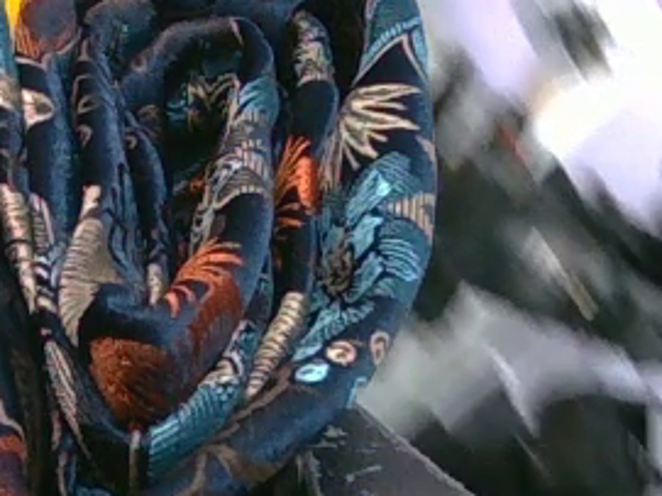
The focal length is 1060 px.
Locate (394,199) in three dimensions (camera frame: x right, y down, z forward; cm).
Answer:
(0.6, -0.5, 11.0)

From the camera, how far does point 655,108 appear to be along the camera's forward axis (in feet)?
2.772

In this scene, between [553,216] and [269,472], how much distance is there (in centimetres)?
33.8

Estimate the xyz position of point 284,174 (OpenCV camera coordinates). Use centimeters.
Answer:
(-0.5, -0.8, 11.6)

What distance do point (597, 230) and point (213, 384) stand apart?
348 mm

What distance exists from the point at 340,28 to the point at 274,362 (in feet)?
0.147

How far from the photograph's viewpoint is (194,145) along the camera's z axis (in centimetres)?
12.2

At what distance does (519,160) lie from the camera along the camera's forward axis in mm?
396

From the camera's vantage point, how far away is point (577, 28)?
0.405 m

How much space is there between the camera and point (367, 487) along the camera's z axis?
84 millimetres

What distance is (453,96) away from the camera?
0.471m

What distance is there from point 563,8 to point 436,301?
0.397ft

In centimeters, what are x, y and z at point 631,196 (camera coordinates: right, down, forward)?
(23.9, -4.3, 87.8)

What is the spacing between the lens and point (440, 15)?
2.882ft

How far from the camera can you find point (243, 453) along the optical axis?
90 millimetres

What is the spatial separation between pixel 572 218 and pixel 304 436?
1.118 ft

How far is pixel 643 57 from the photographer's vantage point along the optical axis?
404mm
